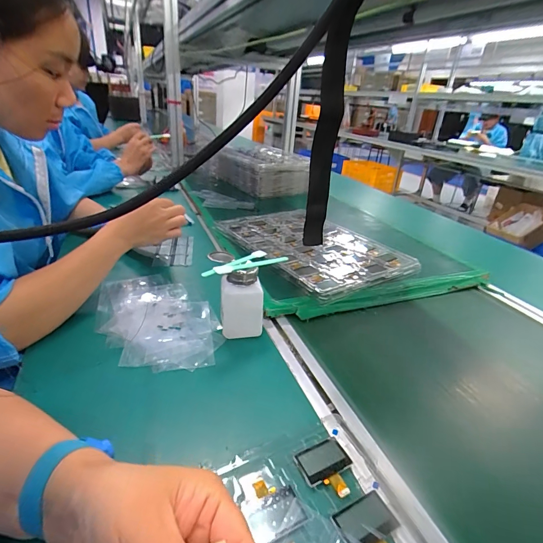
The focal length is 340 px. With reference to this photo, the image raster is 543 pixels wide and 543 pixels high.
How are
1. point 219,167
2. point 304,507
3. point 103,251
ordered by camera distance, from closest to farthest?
point 304,507, point 103,251, point 219,167

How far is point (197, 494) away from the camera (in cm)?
19.5

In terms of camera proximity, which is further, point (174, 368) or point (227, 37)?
point (227, 37)

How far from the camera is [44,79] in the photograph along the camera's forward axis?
440 millimetres

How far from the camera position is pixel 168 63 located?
3.499 ft

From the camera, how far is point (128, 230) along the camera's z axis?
0.52m

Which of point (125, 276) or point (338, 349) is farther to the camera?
point (125, 276)

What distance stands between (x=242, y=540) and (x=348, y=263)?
1.675 ft

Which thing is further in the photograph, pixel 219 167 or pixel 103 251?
pixel 219 167

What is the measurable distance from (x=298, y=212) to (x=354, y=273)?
1.049ft

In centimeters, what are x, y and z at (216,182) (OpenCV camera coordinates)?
(-18.9, -30.9, 116.1)

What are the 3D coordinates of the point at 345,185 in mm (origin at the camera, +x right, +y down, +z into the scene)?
(298, -345, 1350)

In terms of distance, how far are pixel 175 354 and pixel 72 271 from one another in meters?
0.20

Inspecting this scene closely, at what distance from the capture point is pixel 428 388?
1.379 ft

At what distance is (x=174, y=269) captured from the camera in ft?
2.03

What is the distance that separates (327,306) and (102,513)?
1.303ft

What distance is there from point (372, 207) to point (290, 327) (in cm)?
93.3

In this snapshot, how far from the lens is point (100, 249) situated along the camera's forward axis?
496mm

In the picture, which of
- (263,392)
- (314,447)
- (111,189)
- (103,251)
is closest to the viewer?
(314,447)

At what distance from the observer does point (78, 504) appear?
19.2 centimetres

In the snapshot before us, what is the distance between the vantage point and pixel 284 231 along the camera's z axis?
0.76 meters

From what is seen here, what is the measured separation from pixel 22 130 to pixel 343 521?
61.5 cm

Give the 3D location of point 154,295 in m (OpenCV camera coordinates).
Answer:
(-0.186, 0.038, 0.533)
